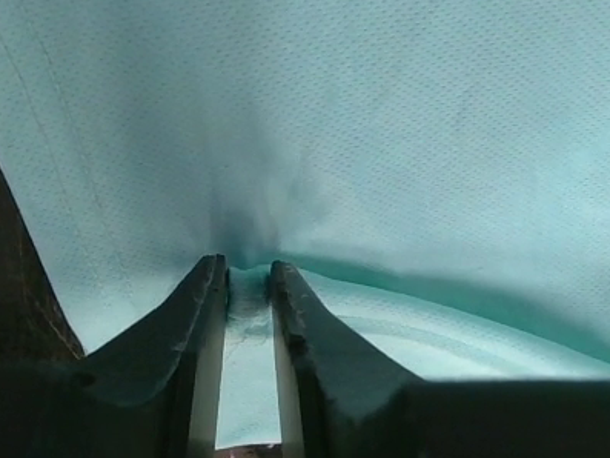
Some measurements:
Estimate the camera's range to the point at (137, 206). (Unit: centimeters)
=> 13.8
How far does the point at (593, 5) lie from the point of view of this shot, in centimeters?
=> 12.9
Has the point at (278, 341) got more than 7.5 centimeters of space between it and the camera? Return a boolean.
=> True
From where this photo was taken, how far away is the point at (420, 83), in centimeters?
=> 13.2
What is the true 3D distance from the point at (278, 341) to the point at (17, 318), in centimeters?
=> 7.2
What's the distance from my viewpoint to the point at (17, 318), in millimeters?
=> 155
